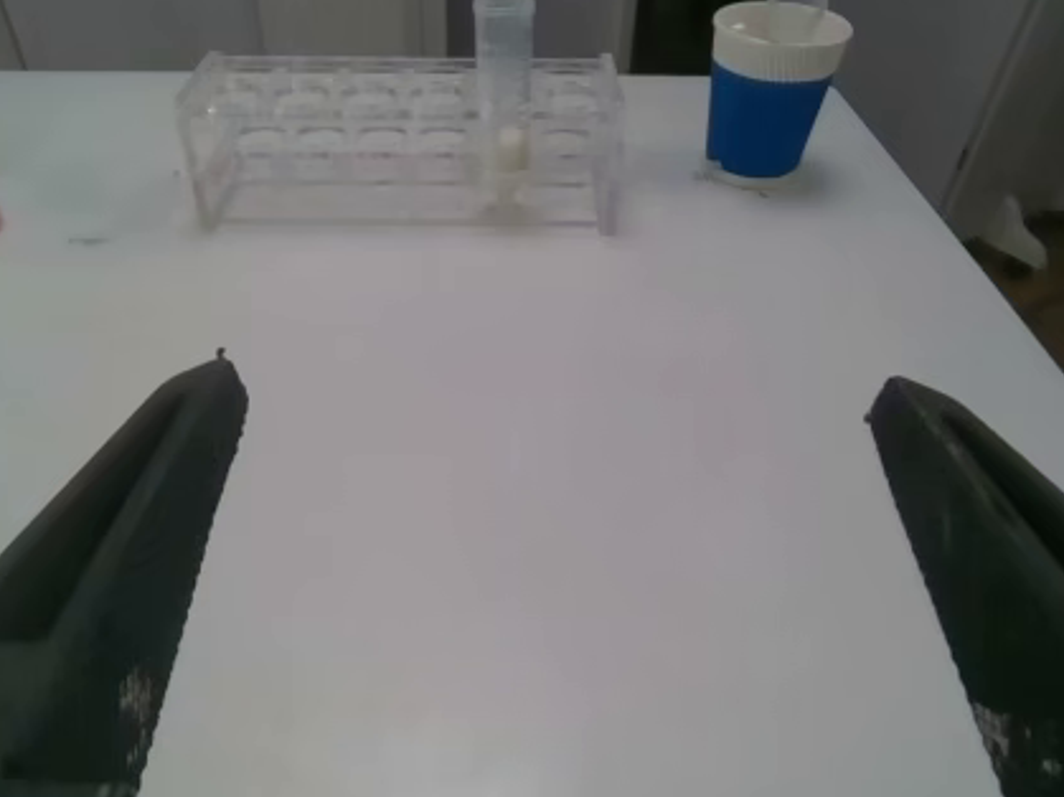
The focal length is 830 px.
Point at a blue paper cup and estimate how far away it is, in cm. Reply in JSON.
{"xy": [768, 77], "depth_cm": 46.2}
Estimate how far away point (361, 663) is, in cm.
27.4
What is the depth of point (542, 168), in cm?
47.3
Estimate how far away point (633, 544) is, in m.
0.310
